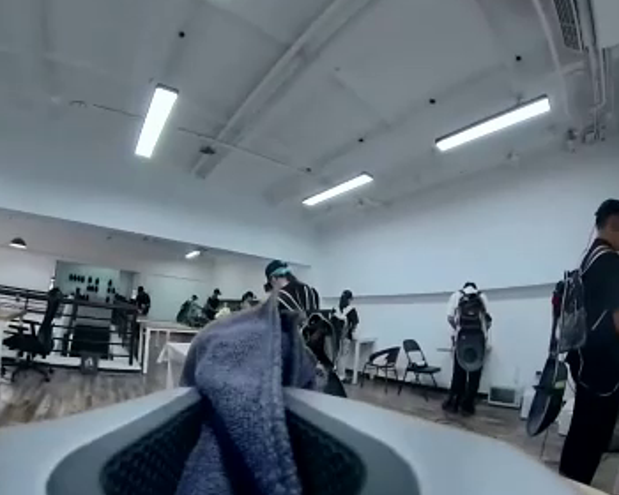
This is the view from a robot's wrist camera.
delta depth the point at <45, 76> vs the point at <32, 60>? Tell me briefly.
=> The point at <45, 76> is farther by 0.26 m.
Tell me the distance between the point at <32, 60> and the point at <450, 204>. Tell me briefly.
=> 5.84 m or so.
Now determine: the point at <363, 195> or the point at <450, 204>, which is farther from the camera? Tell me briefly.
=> My answer is the point at <363, 195>.
